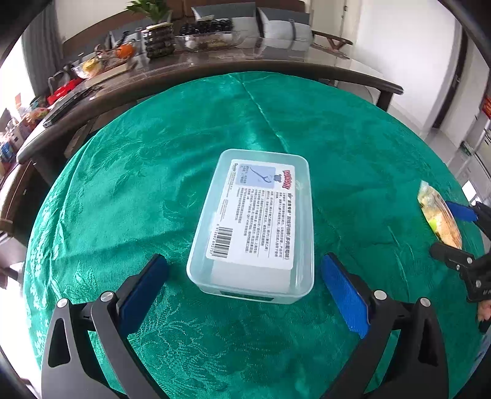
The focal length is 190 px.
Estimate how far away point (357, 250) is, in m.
0.115
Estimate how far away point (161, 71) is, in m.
0.287
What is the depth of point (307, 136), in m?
0.191
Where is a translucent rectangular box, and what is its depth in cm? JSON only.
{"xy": [253, 247], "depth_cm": 8.7}
